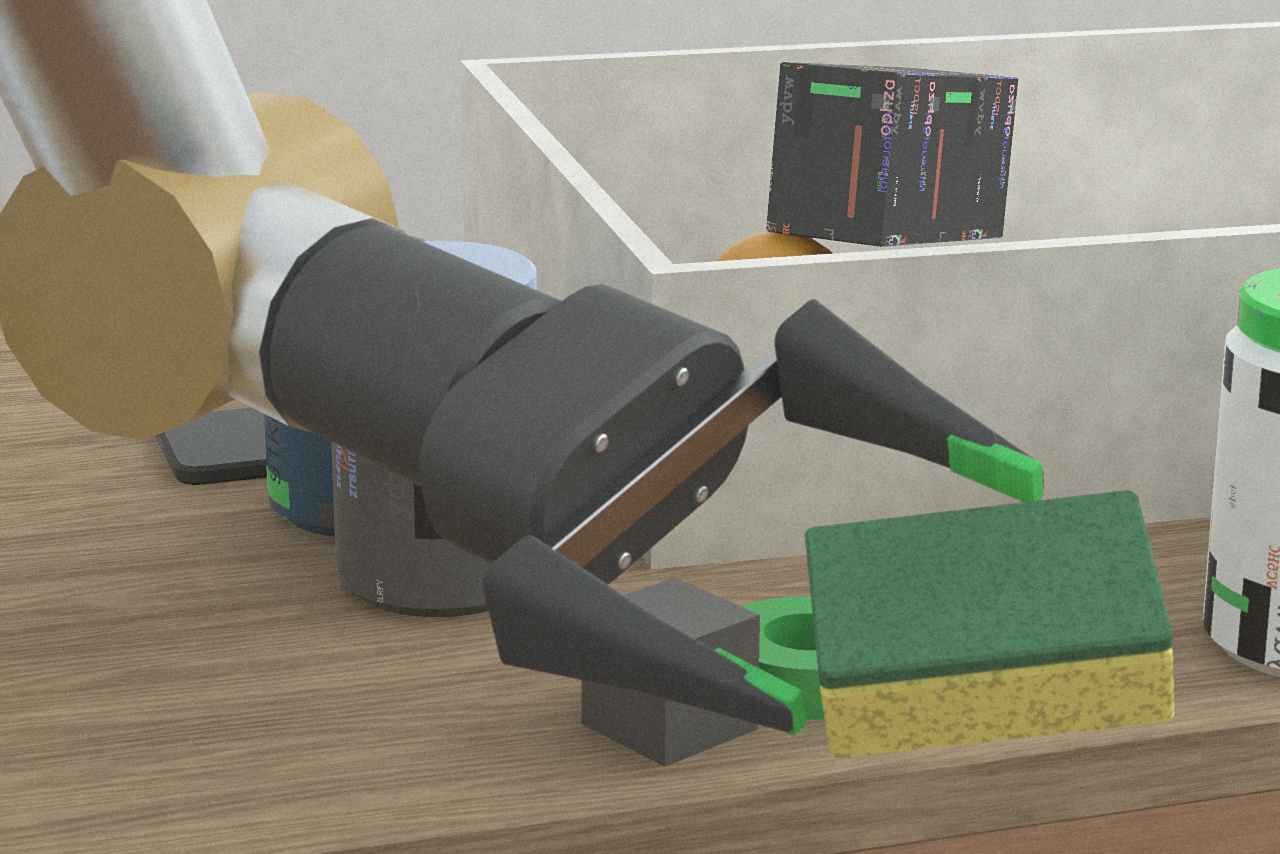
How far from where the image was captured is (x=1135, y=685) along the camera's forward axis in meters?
0.66

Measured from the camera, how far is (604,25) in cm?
400.1

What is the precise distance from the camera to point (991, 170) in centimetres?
125.6

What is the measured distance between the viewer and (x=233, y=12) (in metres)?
3.86

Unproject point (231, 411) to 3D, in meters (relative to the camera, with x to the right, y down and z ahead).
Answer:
(-0.182, -0.007, 1.185)

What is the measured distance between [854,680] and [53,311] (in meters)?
0.31

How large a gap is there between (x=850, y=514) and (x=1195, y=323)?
0.16 metres

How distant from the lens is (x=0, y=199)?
387.4 centimetres

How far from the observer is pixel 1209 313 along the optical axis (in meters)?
1.06

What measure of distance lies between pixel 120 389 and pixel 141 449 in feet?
1.11

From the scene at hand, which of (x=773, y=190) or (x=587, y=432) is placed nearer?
(x=587, y=432)

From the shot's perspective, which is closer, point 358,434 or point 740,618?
point 358,434

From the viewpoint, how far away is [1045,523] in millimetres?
684

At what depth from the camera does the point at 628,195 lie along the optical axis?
1.40m

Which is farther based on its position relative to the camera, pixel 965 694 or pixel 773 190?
pixel 773 190

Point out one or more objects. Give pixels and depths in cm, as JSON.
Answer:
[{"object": "box", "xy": [890, 154], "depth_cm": 117.0}]

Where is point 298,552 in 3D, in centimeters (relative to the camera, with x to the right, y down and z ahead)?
(-13.5, 5.0, 105.1)

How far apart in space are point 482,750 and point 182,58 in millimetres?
251
